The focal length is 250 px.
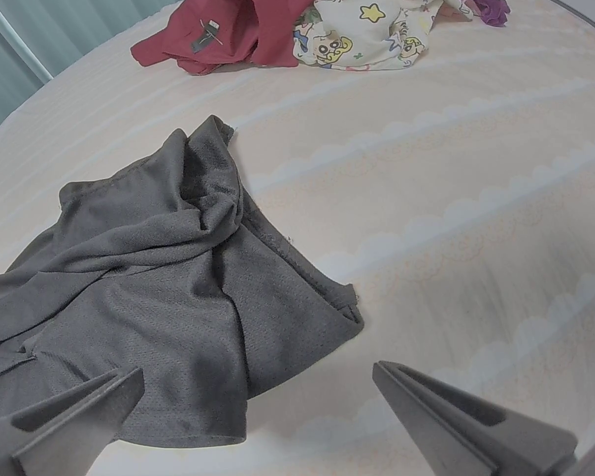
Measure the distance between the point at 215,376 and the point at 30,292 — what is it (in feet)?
0.609

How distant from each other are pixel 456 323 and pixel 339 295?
0.200 feet

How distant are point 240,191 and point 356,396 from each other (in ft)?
0.441

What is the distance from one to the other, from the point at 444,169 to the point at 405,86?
10.0 cm

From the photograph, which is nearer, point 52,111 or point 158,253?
point 158,253

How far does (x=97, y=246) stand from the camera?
0.428 feet

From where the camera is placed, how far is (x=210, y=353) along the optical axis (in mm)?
116

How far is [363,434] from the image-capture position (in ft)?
0.321

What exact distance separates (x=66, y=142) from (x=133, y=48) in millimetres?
200

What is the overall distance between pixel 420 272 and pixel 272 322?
8.1cm

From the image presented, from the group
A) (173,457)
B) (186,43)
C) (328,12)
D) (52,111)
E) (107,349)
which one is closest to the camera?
(173,457)

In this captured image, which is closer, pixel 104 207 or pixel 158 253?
pixel 158 253

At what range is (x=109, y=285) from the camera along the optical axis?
13.5cm

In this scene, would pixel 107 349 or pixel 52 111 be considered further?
pixel 52 111

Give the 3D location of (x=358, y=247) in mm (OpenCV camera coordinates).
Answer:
(34, 5, 143)

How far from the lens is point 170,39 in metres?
0.238

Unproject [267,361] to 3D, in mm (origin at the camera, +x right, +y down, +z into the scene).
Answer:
(-13, 59, 114)

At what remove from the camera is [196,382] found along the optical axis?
0.109 meters

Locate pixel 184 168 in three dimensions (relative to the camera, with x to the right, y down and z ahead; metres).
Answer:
(-0.080, -0.051, 0.168)

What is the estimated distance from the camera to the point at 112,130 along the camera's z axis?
0.262 m

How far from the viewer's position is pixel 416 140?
0.572ft

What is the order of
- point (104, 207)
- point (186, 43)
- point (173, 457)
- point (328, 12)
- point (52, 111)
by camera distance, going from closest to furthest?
1. point (173, 457)
2. point (104, 207)
3. point (328, 12)
4. point (186, 43)
5. point (52, 111)

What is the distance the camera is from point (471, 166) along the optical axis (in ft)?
0.518
